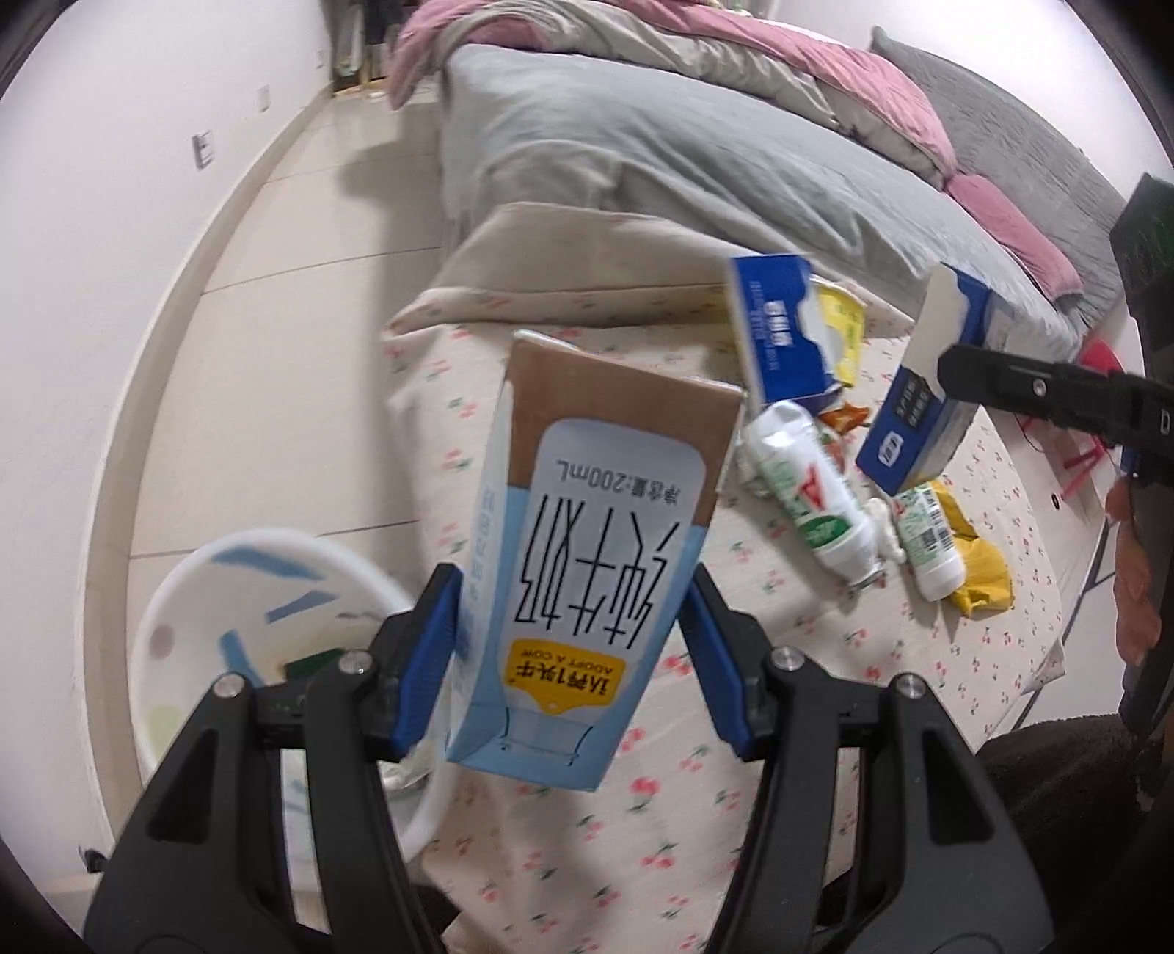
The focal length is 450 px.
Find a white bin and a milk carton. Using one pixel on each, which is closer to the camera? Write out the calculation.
White bin: pixel (219, 585), depth ≈ 19.1 cm
Milk carton: pixel (588, 556), depth ≈ 9.0 cm
Depths: 9.0 < 19.1
Answer: milk carton
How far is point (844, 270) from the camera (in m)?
0.327
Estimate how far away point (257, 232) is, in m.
0.800
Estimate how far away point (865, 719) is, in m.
0.061
